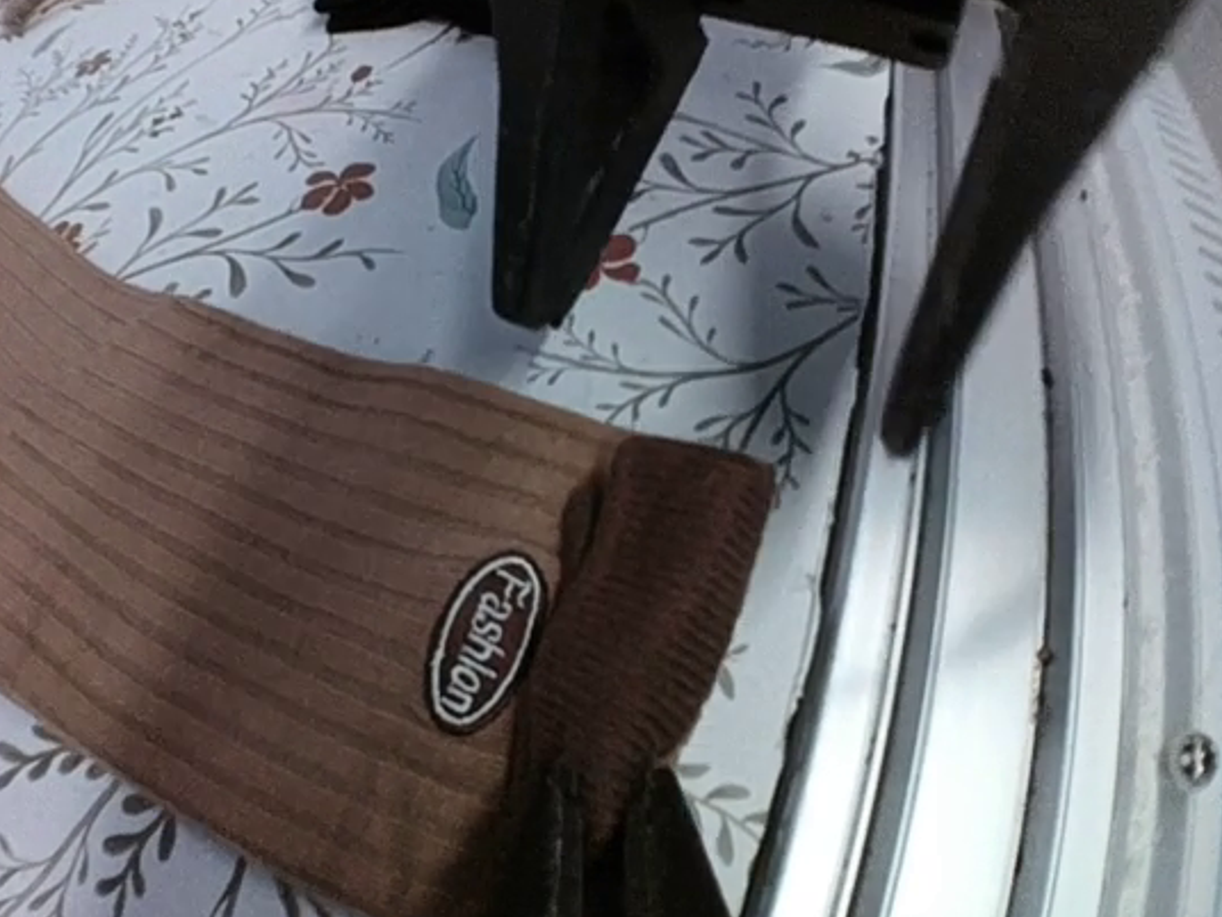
need width of the oval label at (484, 635)
(Unit: mm) A rough figure will do. Number only.
14
How far is the brown knit at (194, 530) from me, looking through this camera (mm)? A rough figure will do. Number only.
112
